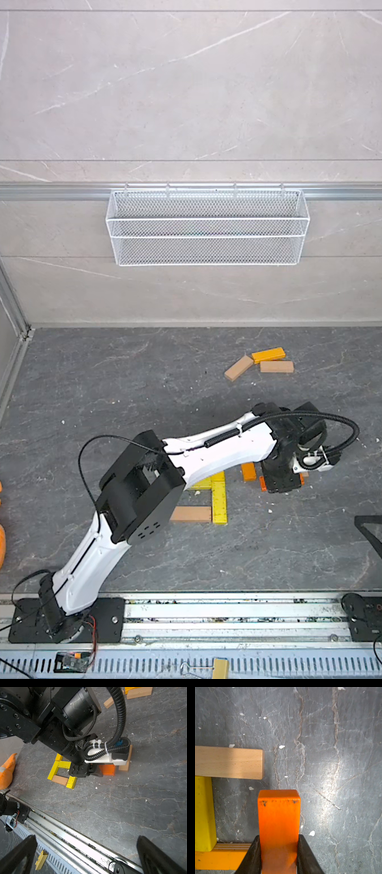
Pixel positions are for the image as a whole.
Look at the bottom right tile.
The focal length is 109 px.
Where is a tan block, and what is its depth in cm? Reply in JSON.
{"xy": [220, 761], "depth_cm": 11.2}
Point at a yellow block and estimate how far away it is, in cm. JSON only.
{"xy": [196, 812], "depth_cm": 12.4}
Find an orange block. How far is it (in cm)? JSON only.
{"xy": [279, 814], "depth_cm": 7.3}
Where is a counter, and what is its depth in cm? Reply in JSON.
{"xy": [360, 771], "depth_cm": 12.5}
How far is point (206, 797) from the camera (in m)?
0.12
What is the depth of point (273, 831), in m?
0.08
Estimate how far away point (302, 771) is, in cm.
12.7
